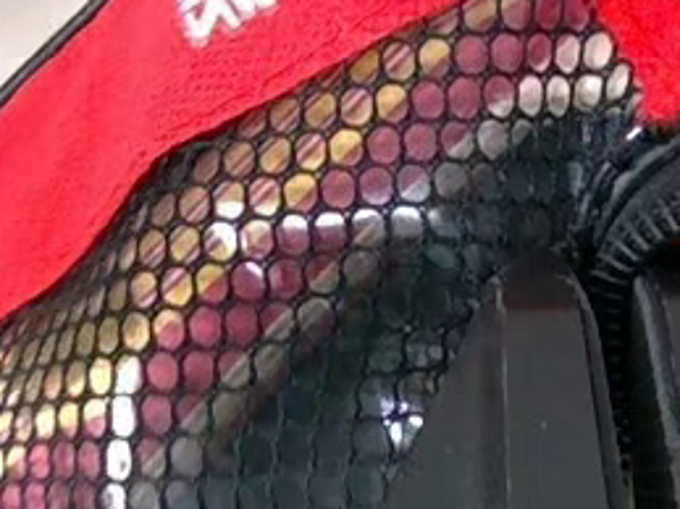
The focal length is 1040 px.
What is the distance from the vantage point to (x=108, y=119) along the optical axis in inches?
5.39

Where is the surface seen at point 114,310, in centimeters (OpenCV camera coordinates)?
(-2.6, 0.7, 12.8)

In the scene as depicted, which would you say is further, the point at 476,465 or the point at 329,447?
the point at 329,447

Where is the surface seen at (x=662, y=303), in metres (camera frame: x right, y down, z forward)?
(0.024, 0.004, 0.074)

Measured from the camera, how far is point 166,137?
4.86 inches

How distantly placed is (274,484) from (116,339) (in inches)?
1.14

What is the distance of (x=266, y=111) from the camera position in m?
0.113

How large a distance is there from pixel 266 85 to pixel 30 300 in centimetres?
5.0

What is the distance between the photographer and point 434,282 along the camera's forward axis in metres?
0.103

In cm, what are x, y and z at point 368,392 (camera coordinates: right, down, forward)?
(0.3, 1.4, 10.6)

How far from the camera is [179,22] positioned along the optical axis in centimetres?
12.7

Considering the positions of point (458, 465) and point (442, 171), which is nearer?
point (458, 465)

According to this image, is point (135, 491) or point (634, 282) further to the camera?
point (135, 491)

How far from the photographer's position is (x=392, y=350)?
10.5cm

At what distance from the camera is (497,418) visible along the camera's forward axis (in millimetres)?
68

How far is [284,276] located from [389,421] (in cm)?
1.9

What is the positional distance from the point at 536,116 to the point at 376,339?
0.028 metres

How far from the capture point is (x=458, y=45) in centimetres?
10.1

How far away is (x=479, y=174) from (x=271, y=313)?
0.091ft

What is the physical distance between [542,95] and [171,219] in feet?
0.154

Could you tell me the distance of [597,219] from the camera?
0.091 metres
